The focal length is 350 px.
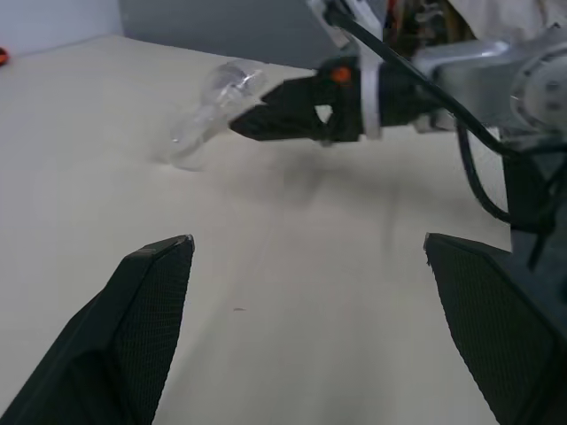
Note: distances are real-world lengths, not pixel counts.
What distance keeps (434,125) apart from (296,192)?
0.136 m

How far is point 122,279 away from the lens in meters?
0.069

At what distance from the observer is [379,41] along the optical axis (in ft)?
0.711

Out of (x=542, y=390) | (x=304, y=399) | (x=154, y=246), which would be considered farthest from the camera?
(x=304, y=399)

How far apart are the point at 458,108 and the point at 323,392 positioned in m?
0.192

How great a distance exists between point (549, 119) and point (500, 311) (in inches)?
8.58

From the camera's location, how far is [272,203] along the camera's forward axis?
0.323m

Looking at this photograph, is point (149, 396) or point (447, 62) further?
point (447, 62)

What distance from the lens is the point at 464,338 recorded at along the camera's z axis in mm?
81

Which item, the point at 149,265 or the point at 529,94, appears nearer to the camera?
the point at 149,265

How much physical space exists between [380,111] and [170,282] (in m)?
0.216

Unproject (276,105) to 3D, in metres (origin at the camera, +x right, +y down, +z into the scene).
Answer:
(-0.005, -0.087, 0.278)

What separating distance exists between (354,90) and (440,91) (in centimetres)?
5.8

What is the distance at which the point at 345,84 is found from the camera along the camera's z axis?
0.253m

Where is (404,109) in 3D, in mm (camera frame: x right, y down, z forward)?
(87, -76, 249)

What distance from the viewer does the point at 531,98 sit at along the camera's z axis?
0.728ft

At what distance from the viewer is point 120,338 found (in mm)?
60

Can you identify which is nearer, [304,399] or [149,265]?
[149,265]

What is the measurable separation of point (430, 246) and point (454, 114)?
16.3cm

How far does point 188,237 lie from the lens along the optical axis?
3.92 inches

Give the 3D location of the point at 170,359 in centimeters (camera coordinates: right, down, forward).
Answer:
(-2.6, 3.4, 8.2)

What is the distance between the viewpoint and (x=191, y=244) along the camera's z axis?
0.103m

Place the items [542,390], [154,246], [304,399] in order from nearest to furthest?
[542,390] → [154,246] → [304,399]
